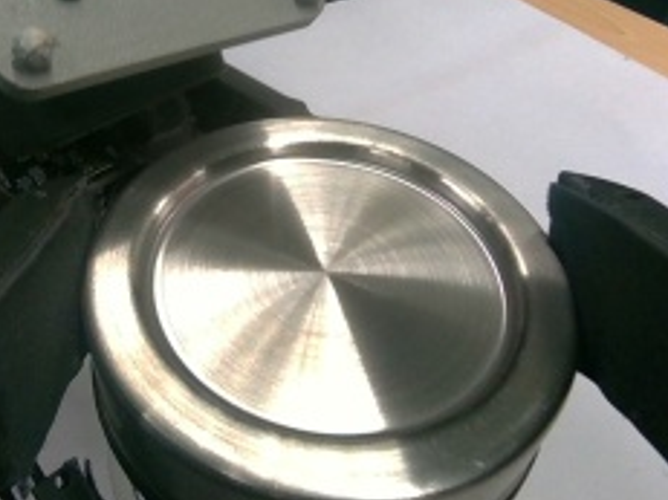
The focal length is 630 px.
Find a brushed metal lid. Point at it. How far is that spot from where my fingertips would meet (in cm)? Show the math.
Where the fingertips would meet: at (314, 212), depth ≈ 11.2 cm
Brushed metal lid: at (331, 310), depth ≈ 8.4 cm
Forward = object depth − fingertip depth = 8.4 − 11.2 = -2.8 cm
Right of the fingertips ≈ 0.0 cm
Down from the fingertips ≈ 1.1 cm
Distance = √(forward² + right² + down²) = √((-2.8)² + 0.0² + 1.1²) = 3.0 cm
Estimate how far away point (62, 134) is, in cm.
12.8
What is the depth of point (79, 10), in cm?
10.1
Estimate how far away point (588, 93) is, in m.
0.429
